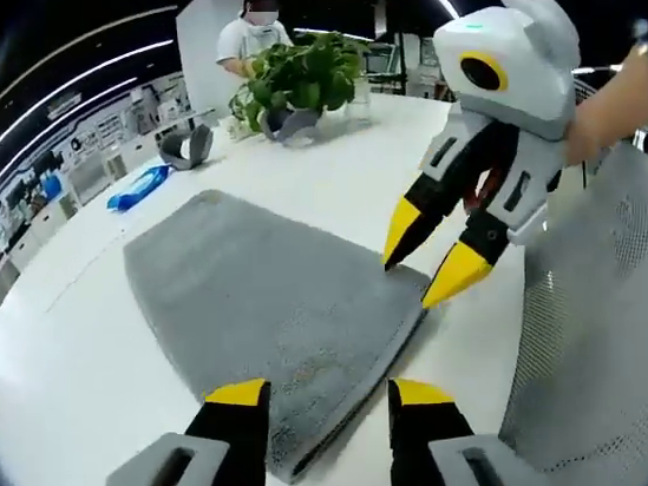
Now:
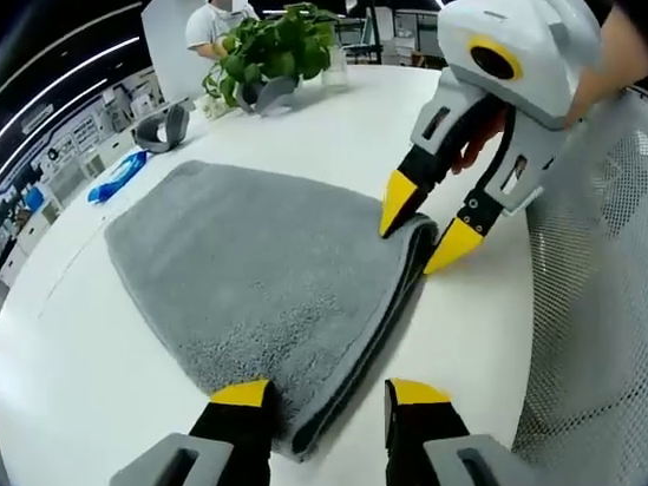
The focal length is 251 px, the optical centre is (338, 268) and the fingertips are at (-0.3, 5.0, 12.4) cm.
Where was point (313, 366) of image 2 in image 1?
[314, 408]
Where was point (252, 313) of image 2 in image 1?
[260, 352]
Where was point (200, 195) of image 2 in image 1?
[217, 227]
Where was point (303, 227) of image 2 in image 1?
[318, 277]
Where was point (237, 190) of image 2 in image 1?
[254, 228]
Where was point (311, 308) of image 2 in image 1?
[314, 357]
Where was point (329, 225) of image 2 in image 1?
[342, 278]
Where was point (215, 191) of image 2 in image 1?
[232, 226]
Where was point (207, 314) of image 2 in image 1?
[217, 348]
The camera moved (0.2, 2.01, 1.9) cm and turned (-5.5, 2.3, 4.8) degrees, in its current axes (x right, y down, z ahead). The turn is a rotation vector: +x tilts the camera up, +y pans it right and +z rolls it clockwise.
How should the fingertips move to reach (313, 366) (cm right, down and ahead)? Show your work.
In image 1: (314, 408)
Lens distortion: too large to triangulate
Depth by eye ≈ 11.7 cm
Right of the camera ≈ -1.2 cm
Down from the camera ≈ 4.9 cm
From the fingertips = (right, down, depth) - fingertips = (-1.2, 4.9, 11.7) - (-0.3, 5.0, 12.4) = (-0.9, -0.1, -0.7) cm
If I closed now, would that point be between the fingertips? yes
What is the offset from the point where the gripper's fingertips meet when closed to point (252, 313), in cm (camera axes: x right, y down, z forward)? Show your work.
In image 1: (260, 352)
Lens distortion: too large to triangulate
Depth by eye ≈ 13.9 cm
Right of the camera ≈ -5.1 cm
Down from the camera ≈ 2.6 cm
From the fingertips = (right, down, depth) - fingertips = (-5.1, 2.6, 13.9) - (-0.3, 5.0, 12.4) = (-4.8, -2.4, 1.5) cm
If I closed now, would that point be between the fingertips? no
